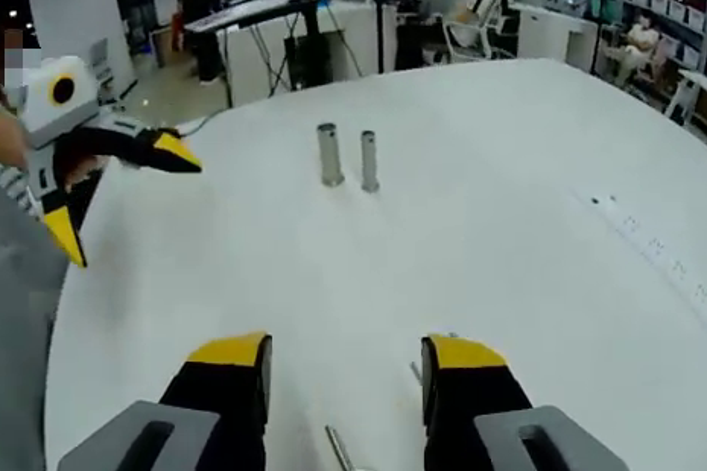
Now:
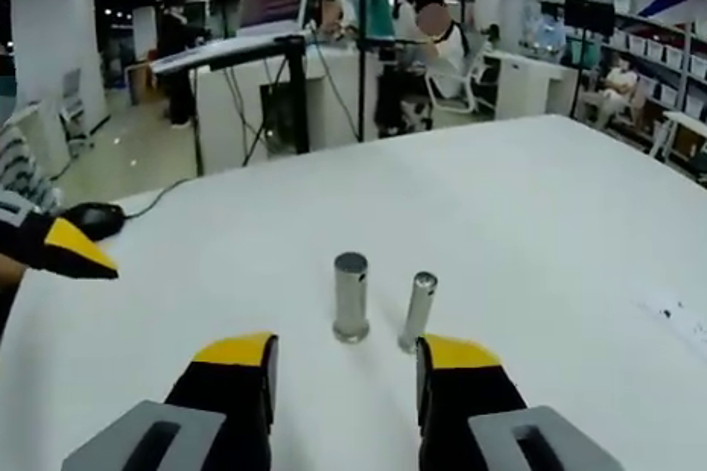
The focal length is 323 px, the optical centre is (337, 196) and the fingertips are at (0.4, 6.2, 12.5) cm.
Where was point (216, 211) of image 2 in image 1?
[250, 132]
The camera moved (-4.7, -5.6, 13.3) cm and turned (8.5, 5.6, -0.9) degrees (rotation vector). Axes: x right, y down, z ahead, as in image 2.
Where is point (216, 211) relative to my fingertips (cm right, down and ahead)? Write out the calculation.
Same point in image 1: (250, 132)
Lens distortion: too large to triangulate
Depth ≈ 34.6 cm
Right of the camera ≈ -13.7 cm
Down from the camera ≈ 1.7 cm
From the fingertips = (right, down, depth) - fingertips = (-13.7, 1.7, 34.6) - (0.4, 6.2, 12.5) = (-14.1, -4.5, 22.1) cm
Would the fingertips close on that exact spot? no
